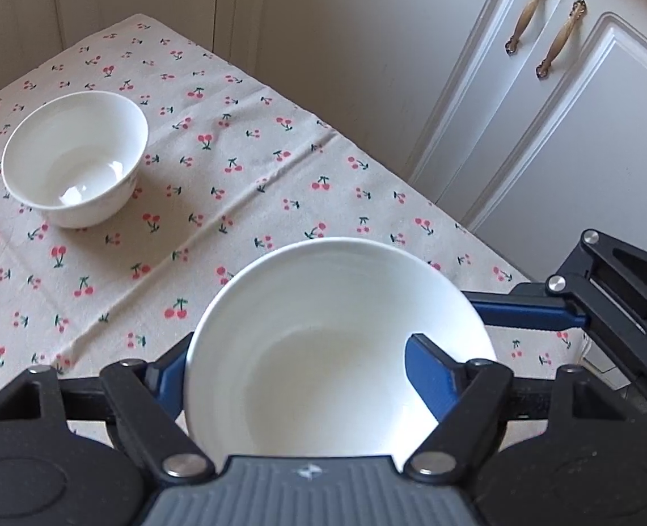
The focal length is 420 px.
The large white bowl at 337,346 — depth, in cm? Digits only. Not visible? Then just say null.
16.2
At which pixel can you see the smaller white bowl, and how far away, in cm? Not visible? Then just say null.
76,158, 28.7 centimetres
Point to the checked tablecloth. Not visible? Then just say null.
null
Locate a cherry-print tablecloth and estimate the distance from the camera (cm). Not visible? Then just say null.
30,290, 23.9 centimetres
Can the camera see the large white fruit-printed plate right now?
no
